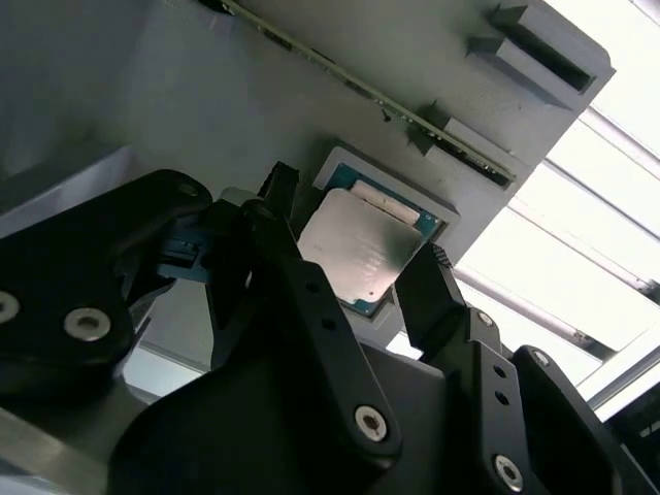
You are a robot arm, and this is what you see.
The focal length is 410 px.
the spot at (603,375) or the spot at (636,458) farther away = The spot at (636,458)
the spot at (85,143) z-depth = 15.0 centimetres
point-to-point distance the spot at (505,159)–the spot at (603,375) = 16.1 centimetres
